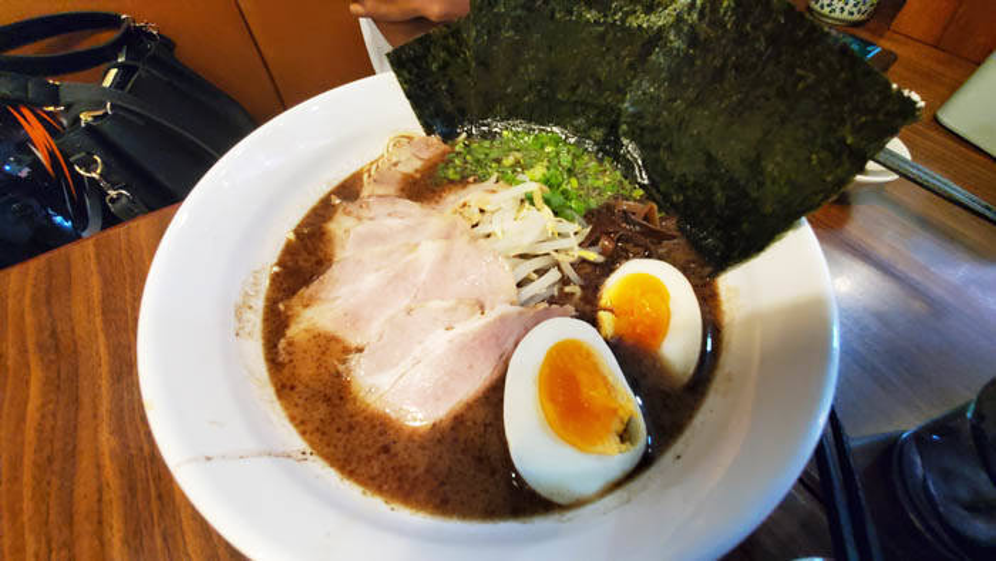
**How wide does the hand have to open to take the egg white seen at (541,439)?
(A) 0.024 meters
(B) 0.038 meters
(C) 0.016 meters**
B

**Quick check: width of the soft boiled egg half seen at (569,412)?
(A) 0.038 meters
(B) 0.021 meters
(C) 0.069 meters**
A

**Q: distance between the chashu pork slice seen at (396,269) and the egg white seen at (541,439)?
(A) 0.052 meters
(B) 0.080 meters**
B

